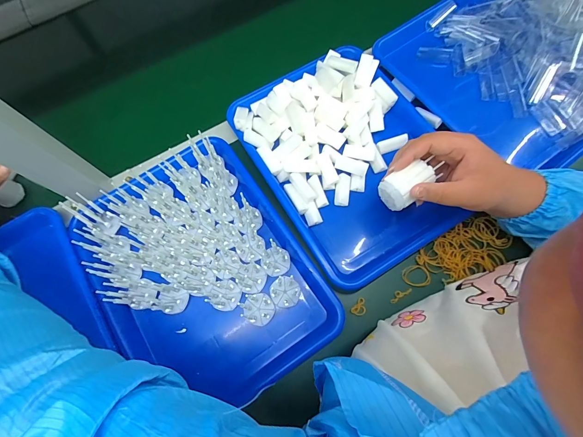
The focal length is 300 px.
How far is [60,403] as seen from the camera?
0.193m

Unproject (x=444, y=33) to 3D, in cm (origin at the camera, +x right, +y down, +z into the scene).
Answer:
(26.0, -31.4, 50.8)

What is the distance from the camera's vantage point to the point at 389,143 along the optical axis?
44.4cm

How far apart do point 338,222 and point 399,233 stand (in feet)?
0.277

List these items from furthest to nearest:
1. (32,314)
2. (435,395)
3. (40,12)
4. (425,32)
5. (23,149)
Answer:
(40,12) → (425,32) → (23,149) → (32,314) → (435,395)

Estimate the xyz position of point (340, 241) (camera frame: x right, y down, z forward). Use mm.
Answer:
(68, 32, 415)

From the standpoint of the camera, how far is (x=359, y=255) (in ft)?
1.331

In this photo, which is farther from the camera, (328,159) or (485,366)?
(328,159)

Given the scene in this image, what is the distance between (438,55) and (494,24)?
0.282 feet

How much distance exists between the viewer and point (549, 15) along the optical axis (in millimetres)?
449

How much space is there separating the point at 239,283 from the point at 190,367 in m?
0.117

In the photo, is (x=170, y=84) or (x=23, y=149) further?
(x=170, y=84)

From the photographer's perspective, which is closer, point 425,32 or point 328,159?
point 328,159

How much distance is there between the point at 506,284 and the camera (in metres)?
0.304

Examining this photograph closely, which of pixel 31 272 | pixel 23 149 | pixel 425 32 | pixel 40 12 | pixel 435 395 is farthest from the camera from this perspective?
pixel 40 12

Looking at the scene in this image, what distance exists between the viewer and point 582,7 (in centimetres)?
43.6

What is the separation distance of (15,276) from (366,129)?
0.472m

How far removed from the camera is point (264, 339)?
388 mm

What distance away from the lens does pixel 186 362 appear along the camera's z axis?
0.372 metres

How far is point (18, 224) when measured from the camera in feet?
1.336

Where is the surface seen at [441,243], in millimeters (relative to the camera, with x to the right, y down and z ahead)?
(204, 34, 407)

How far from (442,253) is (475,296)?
0.097 meters

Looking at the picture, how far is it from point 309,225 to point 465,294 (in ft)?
0.665
